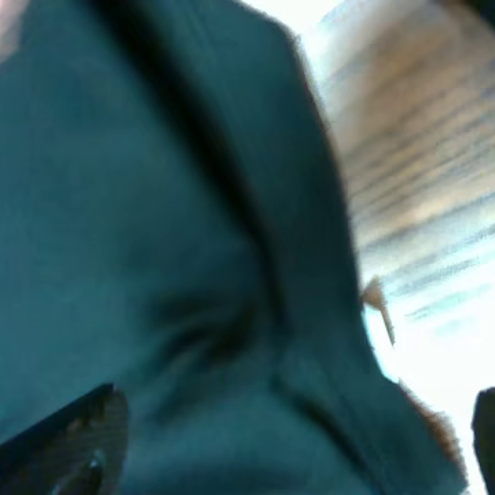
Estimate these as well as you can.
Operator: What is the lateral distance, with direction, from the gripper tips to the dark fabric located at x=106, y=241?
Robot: Approximately 6.1 centimeters to the left.
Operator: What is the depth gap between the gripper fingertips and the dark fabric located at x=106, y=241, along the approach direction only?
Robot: Estimated 5.7 centimeters.
